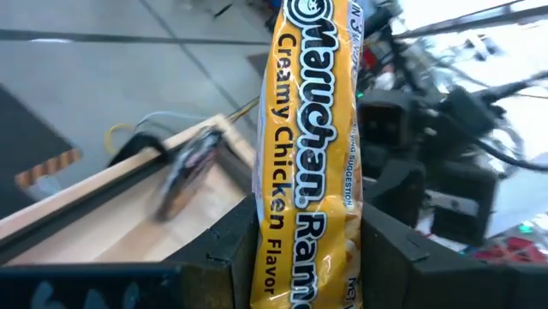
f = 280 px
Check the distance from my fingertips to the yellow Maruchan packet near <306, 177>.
The yellow Maruchan packet near <306, 177> is 0.04 metres away.
